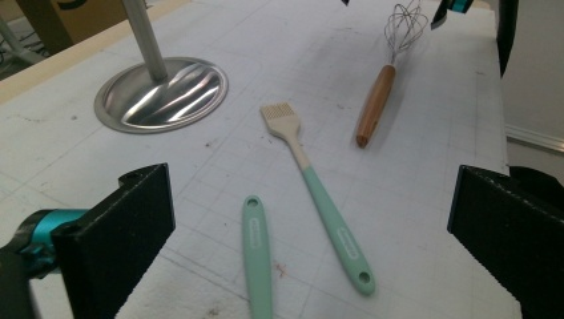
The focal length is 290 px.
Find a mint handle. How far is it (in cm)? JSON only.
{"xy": [257, 255], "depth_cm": 19.6}
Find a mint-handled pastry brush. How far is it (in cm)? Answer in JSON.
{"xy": [313, 180], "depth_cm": 24.1}
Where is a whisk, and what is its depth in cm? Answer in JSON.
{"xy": [381, 93], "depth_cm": 29.7}
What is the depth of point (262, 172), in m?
0.253
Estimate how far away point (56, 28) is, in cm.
135.4
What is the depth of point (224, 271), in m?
0.194
